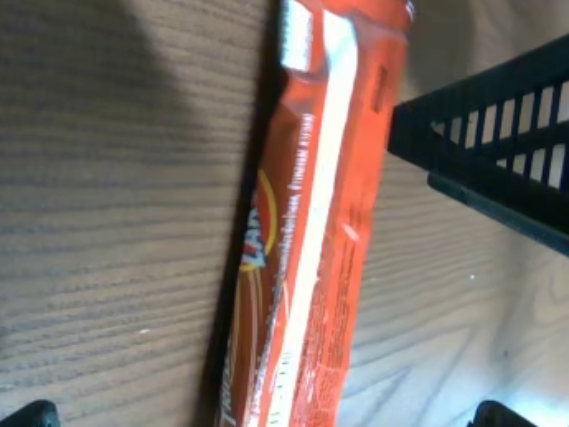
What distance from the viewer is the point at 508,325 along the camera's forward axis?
0.431 m

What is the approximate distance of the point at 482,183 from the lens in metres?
0.156

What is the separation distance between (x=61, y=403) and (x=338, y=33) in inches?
4.86

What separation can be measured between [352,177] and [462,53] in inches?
6.17

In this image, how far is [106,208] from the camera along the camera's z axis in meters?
0.124

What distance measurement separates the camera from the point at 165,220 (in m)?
0.139

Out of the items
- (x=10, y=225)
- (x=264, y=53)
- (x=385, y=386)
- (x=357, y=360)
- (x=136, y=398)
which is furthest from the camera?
(x=385, y=386)

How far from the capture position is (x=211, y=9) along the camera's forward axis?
144mm

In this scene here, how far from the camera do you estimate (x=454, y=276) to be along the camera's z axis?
0.316 meters

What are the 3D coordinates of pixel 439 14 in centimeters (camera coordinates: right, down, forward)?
(7.1, -9.2, 25.6)

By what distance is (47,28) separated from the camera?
0.357 feet

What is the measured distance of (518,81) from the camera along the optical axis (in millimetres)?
154

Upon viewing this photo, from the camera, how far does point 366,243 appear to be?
0.583 ft

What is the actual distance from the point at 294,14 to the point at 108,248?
8.2 cm

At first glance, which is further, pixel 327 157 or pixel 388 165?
pixel 388 165

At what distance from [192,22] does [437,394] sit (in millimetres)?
268

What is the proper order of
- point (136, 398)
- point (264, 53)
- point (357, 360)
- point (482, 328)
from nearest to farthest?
point (136, 398) < point (264, 53) < point (357, 360) < point (482, 328)

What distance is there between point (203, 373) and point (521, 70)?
125 millimetres

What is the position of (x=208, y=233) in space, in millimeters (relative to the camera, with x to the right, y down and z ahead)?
(-22, 6, 152)

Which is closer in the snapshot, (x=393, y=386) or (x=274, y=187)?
(x=274, y=187)

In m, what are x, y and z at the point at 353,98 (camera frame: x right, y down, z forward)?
(0.020, -0.034, 0.161)

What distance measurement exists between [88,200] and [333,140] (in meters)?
0.072
